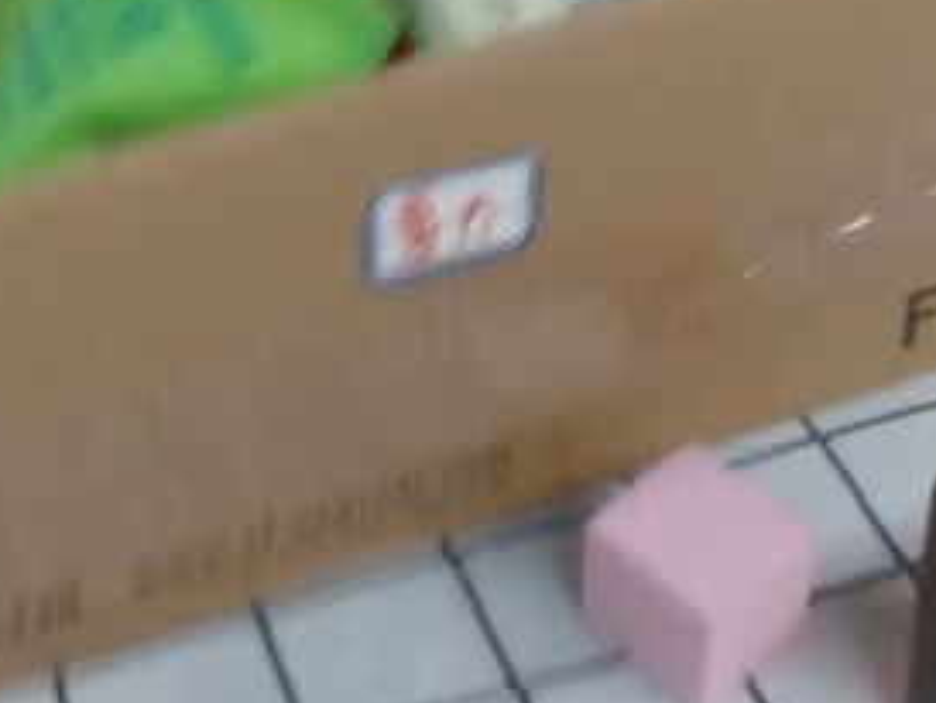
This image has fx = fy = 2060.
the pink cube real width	4.9 cm.
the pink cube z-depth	44.3 cm.
